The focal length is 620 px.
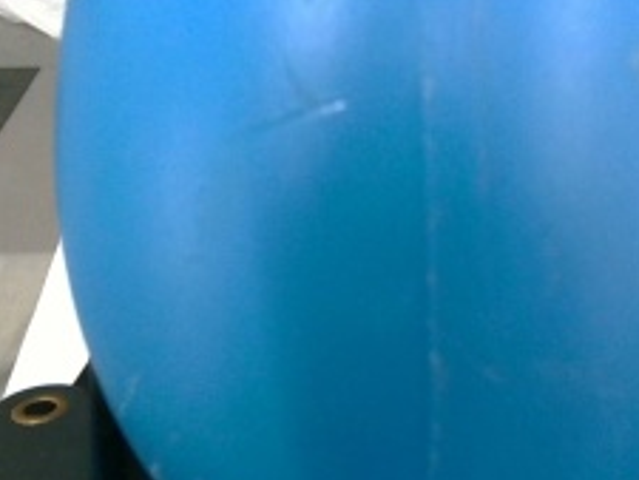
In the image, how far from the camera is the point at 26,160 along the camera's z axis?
4.312ft

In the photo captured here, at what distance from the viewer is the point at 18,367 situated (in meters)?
0.223

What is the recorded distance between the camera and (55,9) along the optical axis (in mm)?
1705

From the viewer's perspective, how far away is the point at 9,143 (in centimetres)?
136.0

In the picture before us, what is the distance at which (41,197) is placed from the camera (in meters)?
1.228

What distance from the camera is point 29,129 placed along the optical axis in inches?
55.10

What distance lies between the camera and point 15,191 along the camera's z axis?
1.244 m

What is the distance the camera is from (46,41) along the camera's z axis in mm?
1697
